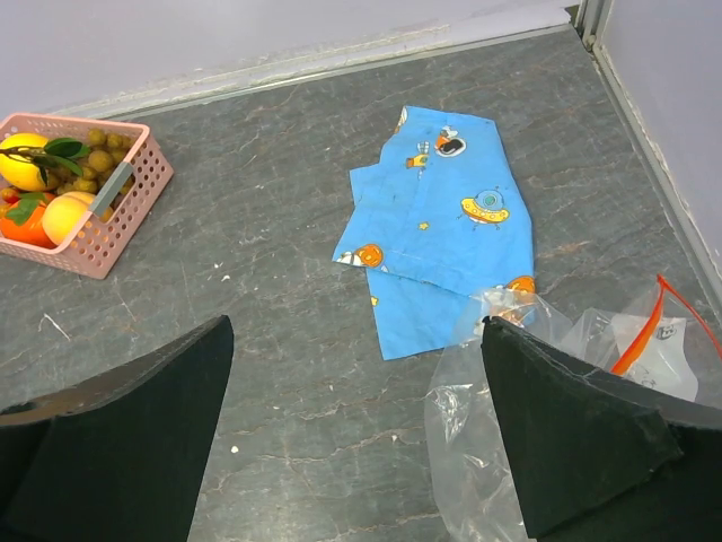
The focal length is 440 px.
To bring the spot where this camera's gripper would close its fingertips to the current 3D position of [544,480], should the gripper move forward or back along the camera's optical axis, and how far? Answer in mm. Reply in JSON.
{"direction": "back", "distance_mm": 49}

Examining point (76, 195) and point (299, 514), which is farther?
point (76, 195)

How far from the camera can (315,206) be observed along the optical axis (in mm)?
566

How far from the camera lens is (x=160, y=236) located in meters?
0.59

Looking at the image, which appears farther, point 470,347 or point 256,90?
point 256,90

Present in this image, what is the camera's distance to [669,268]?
1.421ft

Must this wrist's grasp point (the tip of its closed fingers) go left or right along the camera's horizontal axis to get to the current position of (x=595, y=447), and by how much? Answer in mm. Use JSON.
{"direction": "right", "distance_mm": 44}

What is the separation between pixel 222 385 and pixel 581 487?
0.10 metres

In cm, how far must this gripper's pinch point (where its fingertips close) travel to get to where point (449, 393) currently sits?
29.1

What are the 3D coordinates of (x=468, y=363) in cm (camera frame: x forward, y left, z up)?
(42.5, -10.4, -8.7)

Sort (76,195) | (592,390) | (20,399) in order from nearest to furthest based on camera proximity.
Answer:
1. (592,390)
2. (20,399)
3. (76,195)

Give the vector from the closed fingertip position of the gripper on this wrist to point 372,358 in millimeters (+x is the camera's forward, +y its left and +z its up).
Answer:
(299, -14, -71)

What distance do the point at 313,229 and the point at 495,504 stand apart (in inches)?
13.83

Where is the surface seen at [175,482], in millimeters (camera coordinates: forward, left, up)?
(104, 44, -50)

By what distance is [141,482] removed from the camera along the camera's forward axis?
8.8 centimetres

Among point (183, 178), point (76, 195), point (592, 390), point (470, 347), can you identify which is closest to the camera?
point (592, 390)

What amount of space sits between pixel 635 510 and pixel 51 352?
0.63 meters

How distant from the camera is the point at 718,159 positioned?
41.7 centimetres

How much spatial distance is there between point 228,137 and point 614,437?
2.260 feet

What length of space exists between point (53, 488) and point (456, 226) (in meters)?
0.47

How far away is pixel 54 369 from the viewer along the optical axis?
521mm

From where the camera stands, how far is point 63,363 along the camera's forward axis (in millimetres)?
523

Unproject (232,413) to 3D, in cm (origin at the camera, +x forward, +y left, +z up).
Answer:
(44.9, 13.1, -14.5)

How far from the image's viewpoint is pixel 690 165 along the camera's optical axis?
1.495 ft

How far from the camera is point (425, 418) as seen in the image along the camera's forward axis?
15.82 inches

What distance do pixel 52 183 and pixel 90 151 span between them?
0.273 ft

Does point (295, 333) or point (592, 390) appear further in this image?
point (295, 333)
